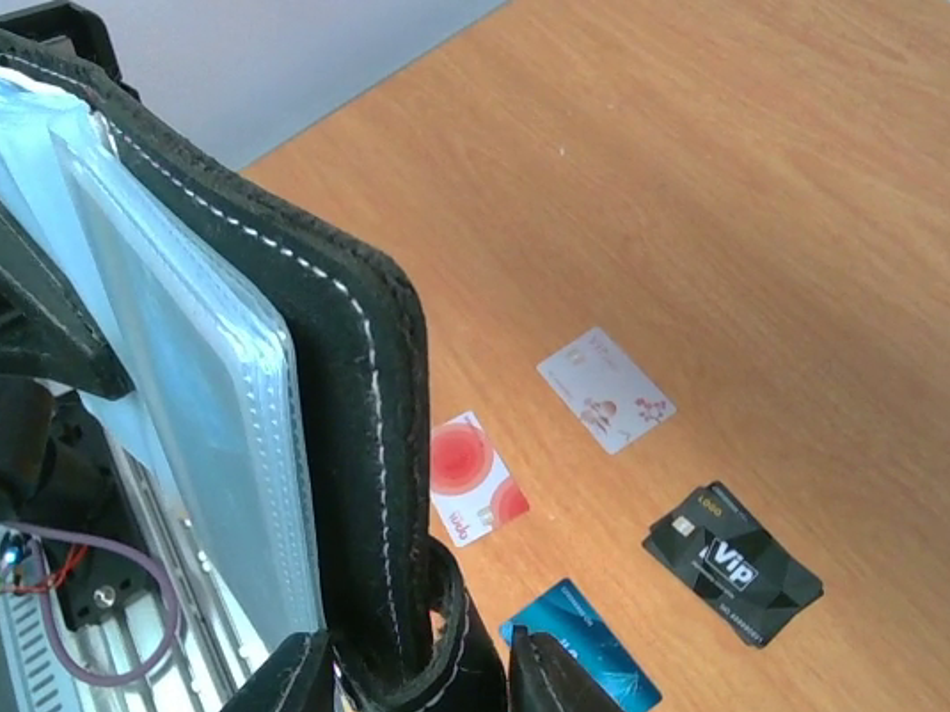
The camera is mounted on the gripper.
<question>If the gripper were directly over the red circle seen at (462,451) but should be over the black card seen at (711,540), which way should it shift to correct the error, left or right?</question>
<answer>Right</answer>
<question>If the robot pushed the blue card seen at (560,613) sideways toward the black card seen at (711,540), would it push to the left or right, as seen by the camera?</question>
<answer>Right</answer>
